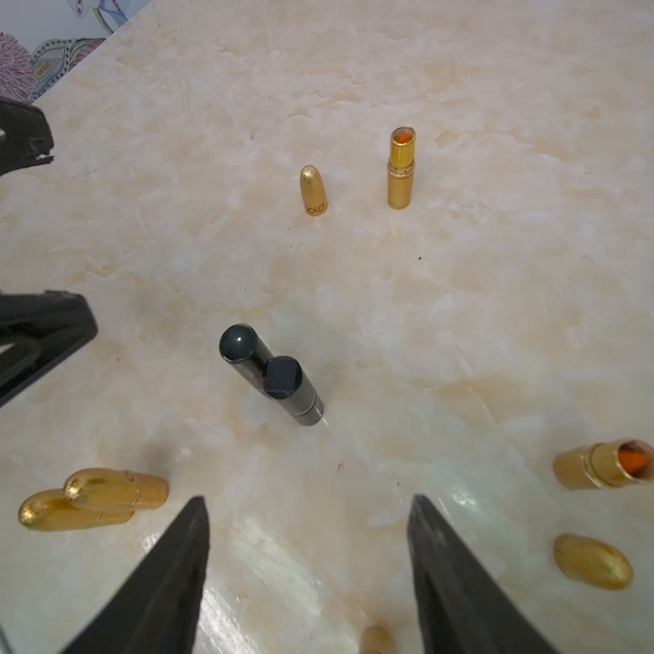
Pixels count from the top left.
Operator: Is the dark round-topped cylinder near (244, 350) still farther away than 20 cm along the line the tool tip is pointing? Format: JSON
Robot: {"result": false}
Operator: What's the z-distance of the lipstick cap near (102, 489) from the camera? Use cm. Format: JSON
Robot: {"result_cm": 18.2}
Operator: Before grasping the dark round-topped cylinder near (244, 350), does the gripper need to go left? Format: JSON
Robot: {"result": true}
